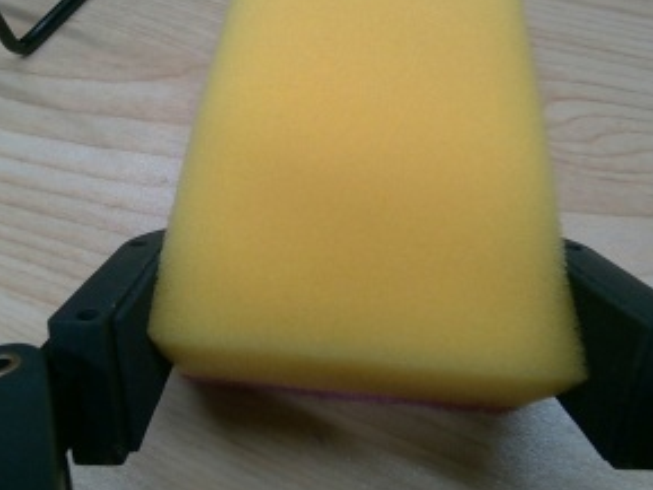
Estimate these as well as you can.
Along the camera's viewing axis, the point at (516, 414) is 102 millimetres out.
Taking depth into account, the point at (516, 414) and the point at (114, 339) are 80 millimetres apart.
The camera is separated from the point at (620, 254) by 120 millimetres.
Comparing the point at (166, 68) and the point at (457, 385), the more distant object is the point at (166, 68).
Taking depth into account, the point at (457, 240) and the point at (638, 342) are 28 millimetres apart.
